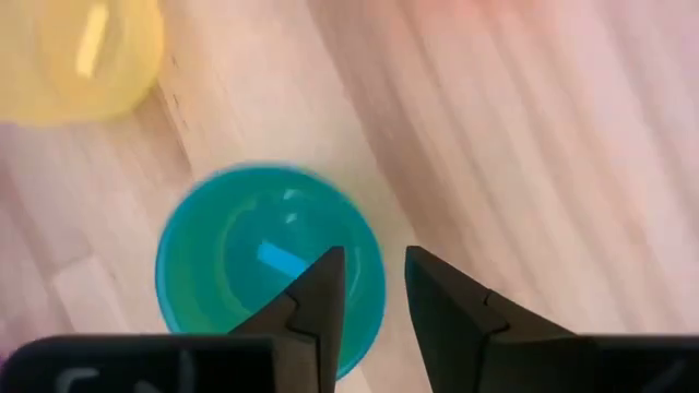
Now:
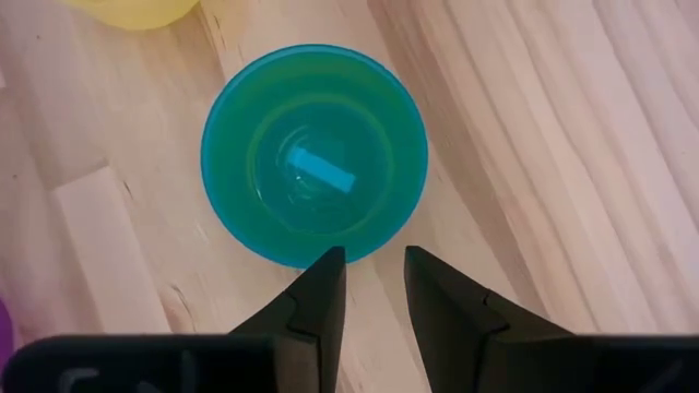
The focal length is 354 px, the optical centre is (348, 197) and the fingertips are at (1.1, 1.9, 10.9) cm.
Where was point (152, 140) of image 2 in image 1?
[129, 229]
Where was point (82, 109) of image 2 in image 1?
[64, 200]
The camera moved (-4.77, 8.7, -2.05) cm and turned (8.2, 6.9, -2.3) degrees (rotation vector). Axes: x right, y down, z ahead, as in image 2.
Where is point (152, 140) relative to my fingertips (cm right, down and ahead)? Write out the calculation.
In image 1: (129, 229)
Lens distortion: small
Corrected for the turn = (129, 229) rotated by (-8.2, -6.9, 2.3) degrees = (56, 276)
Parallax in y = 276 − 140 = 136 px
Pixels from centre = 276 − 197 = 79 px
Depth = (focal length × move down − pixels from centre × move ahead) ÷ parallax = (354 × 8.7 − 79 × (-2.05)) ÷ 136 = (3079.8 − (-161.95)) ÷ 136 = 3241.75 ÷ 136 = 23.8 cm
Right of the camera = (x − centre x) × depth ÷ focal length = (152 − 348) × 23.8 ÷ 354 = -13.2 cm
Down from the camera = (y − centre y) × depth ÷ focal length = (140 − 197) × 23.8 ÷ 354 = -3.8 cm
From the fingertips = (right, down, depth) − fingertips = (-13.2, -3.8, 23.8) − (1.1, 1.9, 10.9) = (-14.3, -5.7, 12.9) cm
Would closing now pinch that exact spot? no
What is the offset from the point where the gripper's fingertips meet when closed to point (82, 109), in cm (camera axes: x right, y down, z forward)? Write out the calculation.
In image 1: (64, 200)
Lens distortion: small
Corrected for the turn = (64, 200) rotated by (-8.2, -6.9, 2.3) degrees = (-18, 241)
Parallax in y = 241 − 109 = 132 px
Pixels from centre = 241 − 197 = 44 px
Depth = (focal length × move down − pixels from centre × move ahead) ÷ parallax = (354 × 8.7 − 44 × (-2.05)) ÷ 132 = (3079.8 − (-90.2)) ÷ 132 = 3170 ÷ 132 = 24.0 cm
Right of the camera ≈ -18.3 cm
Down from the camera ≈ -6.0 cm
From the fingertips = (right, down, depth) − fingertips = (-18.3, -6.0, 24.0) − (1.1, 1.9, 10.9) = (-19.4, -7.9, 13.1) cm
Would closing now pinch that exact spot? no
